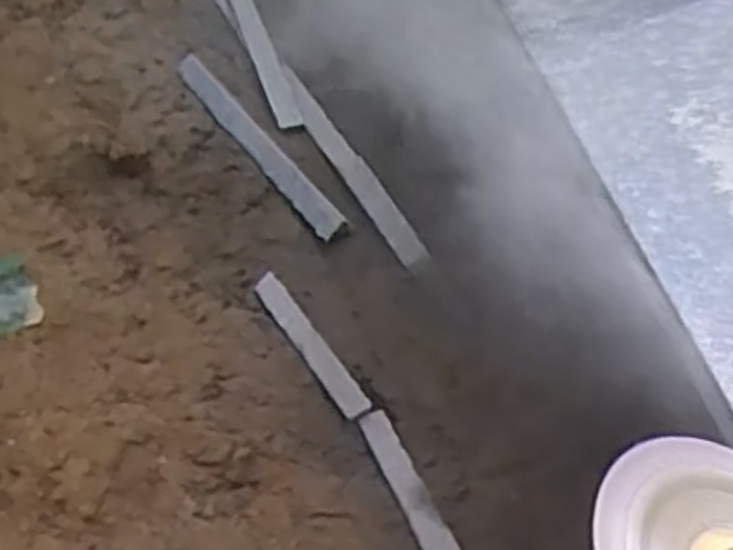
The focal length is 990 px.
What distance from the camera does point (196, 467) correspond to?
24.05 inches

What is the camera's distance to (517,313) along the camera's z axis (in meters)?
0.396

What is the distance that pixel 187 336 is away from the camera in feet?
2.164

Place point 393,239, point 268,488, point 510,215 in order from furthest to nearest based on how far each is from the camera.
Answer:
point 393,239
point 268,488
point 510,215

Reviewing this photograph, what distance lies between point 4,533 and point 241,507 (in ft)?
0.465

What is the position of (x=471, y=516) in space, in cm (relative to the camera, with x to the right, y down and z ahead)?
(6.1, 14.0, 57.6)

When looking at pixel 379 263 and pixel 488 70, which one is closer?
pixel 488 70

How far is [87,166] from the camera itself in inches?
29.67

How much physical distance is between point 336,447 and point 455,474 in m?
0.077

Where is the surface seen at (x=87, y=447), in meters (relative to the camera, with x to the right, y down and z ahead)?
(-0.175, 0.108, 0.613)

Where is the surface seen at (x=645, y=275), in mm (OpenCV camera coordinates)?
(107, 0, 384)

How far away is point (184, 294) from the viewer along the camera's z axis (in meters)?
0.678

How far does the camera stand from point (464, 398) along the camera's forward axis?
606 millimetres

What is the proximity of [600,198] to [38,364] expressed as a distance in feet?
1.376

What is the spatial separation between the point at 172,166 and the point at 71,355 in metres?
0.159

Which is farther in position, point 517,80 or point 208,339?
point 208,339

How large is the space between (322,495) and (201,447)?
3.17 inches

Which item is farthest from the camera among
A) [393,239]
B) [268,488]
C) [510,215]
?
[393,239]

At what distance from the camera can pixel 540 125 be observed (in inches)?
16.70

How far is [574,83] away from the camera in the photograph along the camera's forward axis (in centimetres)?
44.1

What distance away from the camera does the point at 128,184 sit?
739 mm

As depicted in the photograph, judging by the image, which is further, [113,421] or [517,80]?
[113,421]

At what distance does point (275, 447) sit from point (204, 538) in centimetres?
7.1
